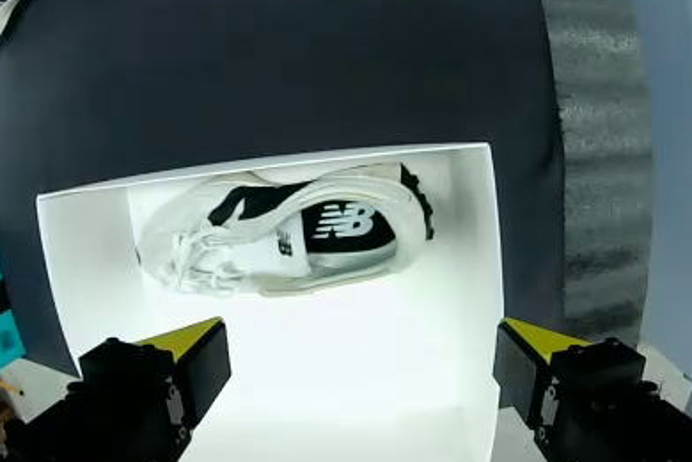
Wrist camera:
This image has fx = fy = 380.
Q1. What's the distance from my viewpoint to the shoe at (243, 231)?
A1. Roughly 29.1 cm.

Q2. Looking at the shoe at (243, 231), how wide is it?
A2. About 8.9 cm.

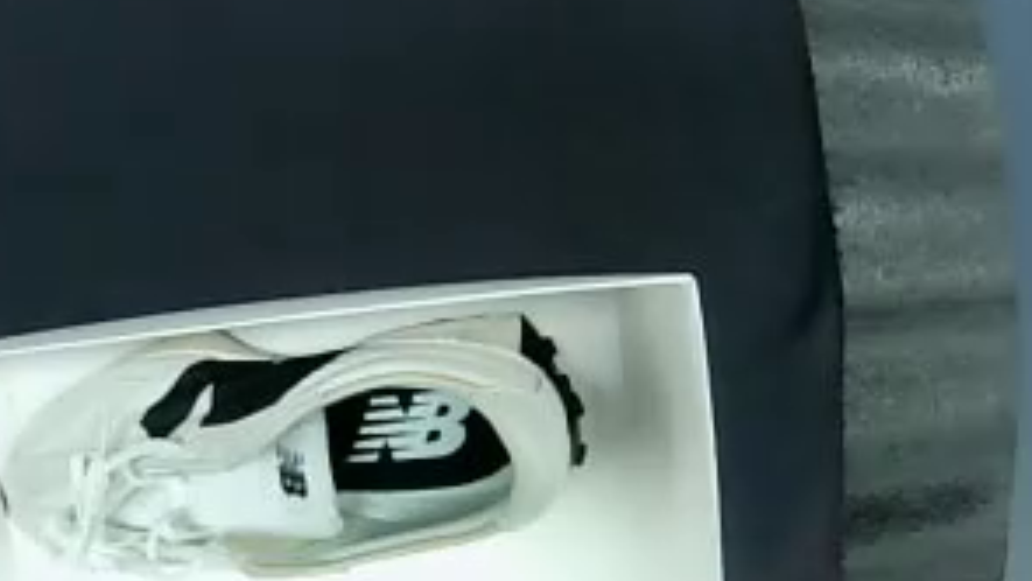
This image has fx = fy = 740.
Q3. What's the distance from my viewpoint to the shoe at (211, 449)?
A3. Roughly 29.2 cm.

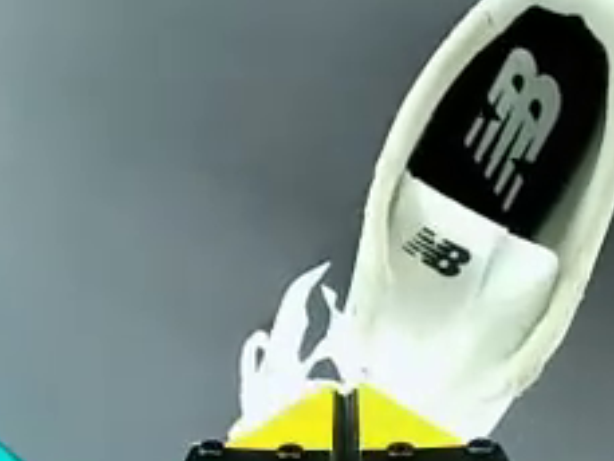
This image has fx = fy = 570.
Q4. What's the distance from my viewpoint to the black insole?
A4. Roughly 21.8 cm.

